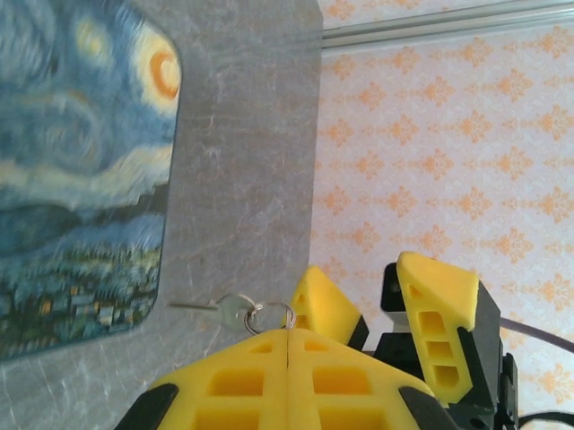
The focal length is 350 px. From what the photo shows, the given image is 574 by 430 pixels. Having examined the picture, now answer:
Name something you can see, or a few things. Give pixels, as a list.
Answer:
- key (232, 310)

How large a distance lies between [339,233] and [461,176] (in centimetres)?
24.5

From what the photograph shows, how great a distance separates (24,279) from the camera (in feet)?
0.336

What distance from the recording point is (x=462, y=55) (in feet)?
2.156

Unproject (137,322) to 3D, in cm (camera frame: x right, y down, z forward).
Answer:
(-6.1, 4.5, 14.7)

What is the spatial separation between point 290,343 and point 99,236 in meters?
0.085

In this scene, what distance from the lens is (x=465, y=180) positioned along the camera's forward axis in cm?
63.3

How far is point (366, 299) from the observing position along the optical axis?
0.662 meters

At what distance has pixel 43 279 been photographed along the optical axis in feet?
0.353

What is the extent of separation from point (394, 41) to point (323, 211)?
366 mm

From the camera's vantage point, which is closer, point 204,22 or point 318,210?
point 204,22

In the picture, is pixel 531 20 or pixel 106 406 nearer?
pixel 106 406

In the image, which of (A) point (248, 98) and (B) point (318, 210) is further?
(B) point (318, 210)

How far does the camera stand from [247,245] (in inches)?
16.16

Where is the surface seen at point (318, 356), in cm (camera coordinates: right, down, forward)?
(0.8, 3.0, 7.4)

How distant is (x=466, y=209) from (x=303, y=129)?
325mm

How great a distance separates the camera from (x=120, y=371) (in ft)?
0.773

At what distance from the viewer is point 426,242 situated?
0.643 meters
